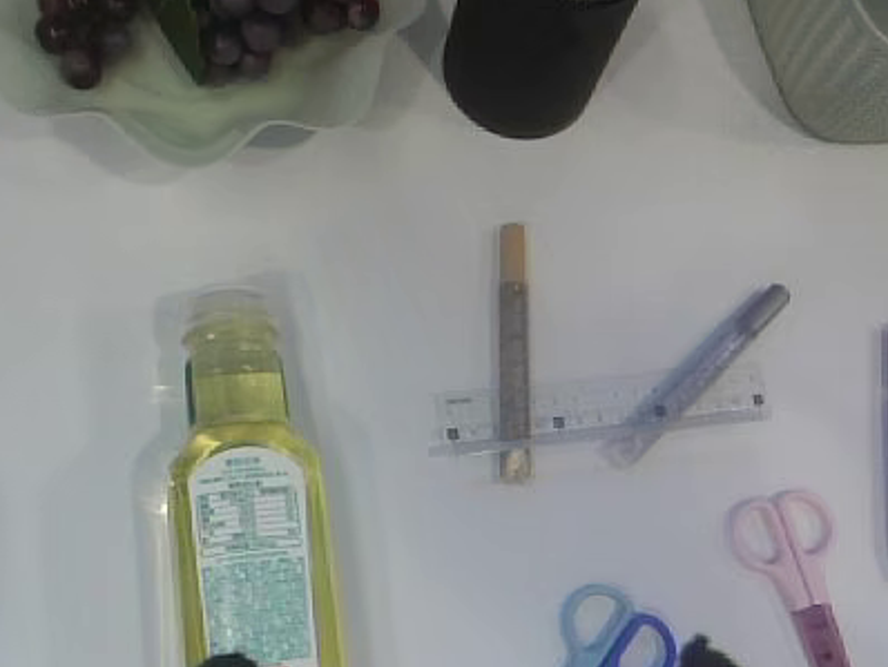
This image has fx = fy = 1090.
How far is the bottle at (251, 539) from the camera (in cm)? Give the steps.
Actual size ≈ 6.0 cm
Endpoints: (171, 549), (329, 531)
Size in the image = √((329 - 171)² + (549 - 531)²) = 159 px
Distance = focal length × actual size / size in the image = 1090 × 6.0 / 159 = 41.1 cm
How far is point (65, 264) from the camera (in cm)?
49.6
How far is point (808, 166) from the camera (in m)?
0.583
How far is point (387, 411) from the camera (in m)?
0.502
